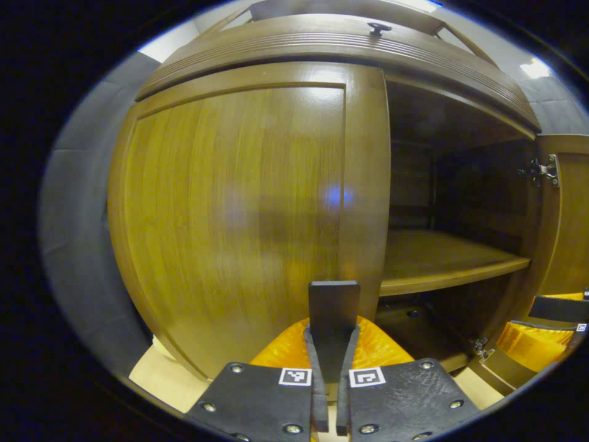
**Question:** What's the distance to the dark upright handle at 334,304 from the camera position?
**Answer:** About 106 mm.

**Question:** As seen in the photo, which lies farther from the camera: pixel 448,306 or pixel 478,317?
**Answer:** Pixel 448,306.

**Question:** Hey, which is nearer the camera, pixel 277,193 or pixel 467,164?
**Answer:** Pixel 277,193.

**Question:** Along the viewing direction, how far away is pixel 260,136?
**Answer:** About 134 mm.

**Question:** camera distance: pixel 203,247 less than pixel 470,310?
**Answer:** Yes.

